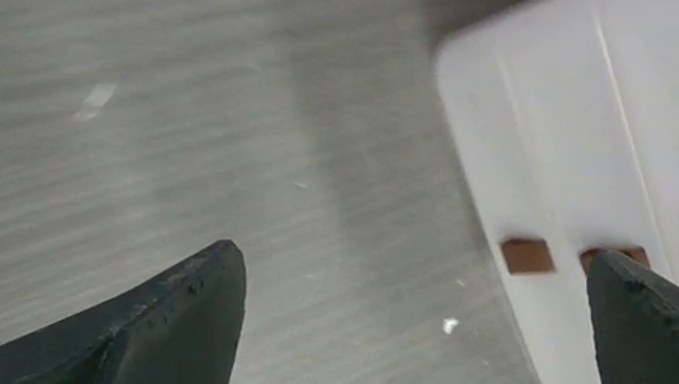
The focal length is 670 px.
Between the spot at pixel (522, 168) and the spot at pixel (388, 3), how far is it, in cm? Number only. 13.3
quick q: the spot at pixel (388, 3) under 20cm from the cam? nope
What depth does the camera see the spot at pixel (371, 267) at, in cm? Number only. 40.0
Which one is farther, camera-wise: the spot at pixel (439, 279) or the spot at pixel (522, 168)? spot at pixel (439, 279)
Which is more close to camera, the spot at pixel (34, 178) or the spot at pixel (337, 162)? spot at pixel (34, 178)
